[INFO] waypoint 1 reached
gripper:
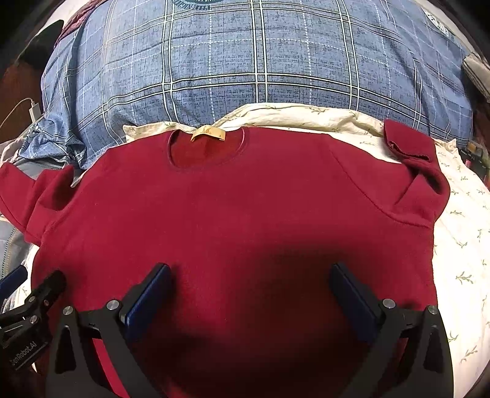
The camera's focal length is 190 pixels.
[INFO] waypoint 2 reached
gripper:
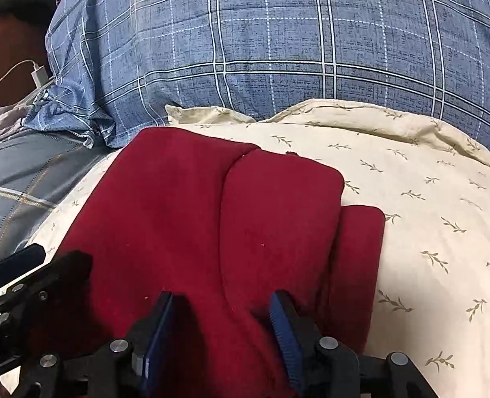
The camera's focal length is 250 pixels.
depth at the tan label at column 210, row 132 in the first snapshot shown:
232 mm.
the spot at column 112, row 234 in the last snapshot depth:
143 mm.
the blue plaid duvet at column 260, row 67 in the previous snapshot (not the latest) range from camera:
232 mm.
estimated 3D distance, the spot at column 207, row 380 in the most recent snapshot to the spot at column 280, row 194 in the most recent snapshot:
106 mm.
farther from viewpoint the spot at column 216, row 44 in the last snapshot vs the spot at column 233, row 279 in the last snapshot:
The spot at column 216, row 44 in the last snapshot.
